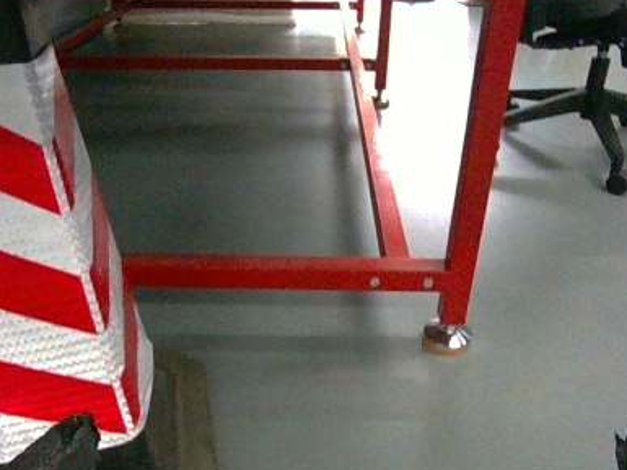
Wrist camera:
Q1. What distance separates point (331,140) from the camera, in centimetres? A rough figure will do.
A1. It's roughly 196 centimetres from the lens.

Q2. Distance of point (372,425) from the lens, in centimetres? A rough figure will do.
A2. About 90 centimetres.

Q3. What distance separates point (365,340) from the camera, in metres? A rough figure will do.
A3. Somewhere near 1.08 metres.

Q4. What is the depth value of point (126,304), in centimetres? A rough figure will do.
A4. Depth: 78 centimetres.

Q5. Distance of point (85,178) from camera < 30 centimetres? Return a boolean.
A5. False

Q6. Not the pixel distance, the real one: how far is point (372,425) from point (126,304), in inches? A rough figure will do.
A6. That's roughly 15 inches.

